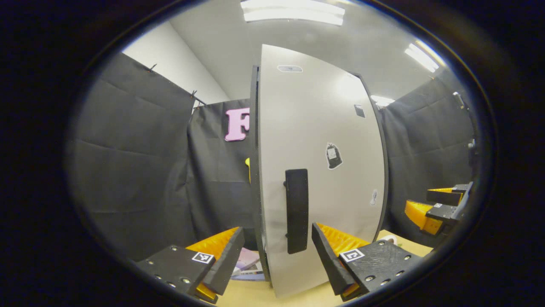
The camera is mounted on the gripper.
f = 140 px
What's the camera depth reading for point (x=205, y=81), in millimeters? Return JSON. -> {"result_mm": 1758}
Point (x=171, y=125) vs point (x=193, y=65): is the first one nearer the camera? Return JSON. -> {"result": true}
Depth of point (x=240, y=65) from the viewer, in millimeters? Return JSON. -> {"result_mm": 1771}
depth from camera for point (x=200, y=214)
Report lengths in millimeters. Return JSON. -> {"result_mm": 840}
